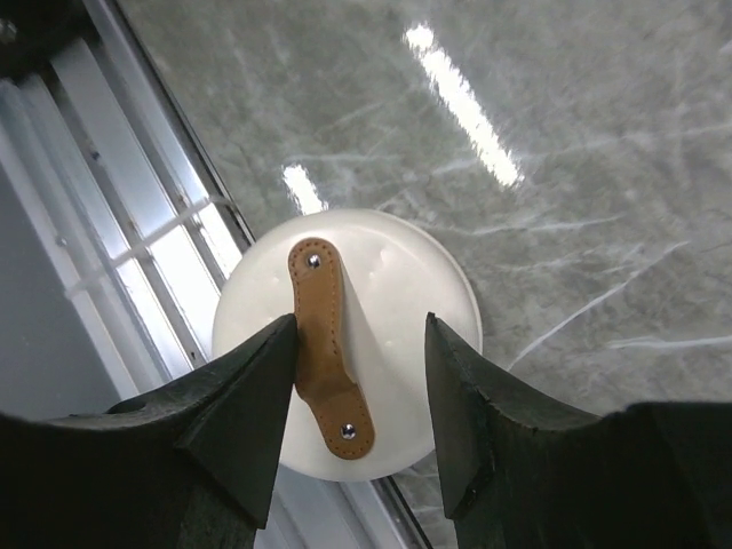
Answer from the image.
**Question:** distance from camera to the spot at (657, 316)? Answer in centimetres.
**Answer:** The depth is 17.0 centimetres.

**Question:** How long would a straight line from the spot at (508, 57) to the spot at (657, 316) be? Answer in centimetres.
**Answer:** Around 11.7 centimetres, point to point.

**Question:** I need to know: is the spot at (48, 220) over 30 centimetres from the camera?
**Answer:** No.

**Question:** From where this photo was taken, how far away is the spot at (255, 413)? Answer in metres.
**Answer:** Maybe 0.100 metres.

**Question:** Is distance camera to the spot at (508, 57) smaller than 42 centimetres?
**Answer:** Yes.

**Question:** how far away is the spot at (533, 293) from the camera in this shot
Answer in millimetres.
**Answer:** Approximately 179 millimetres.

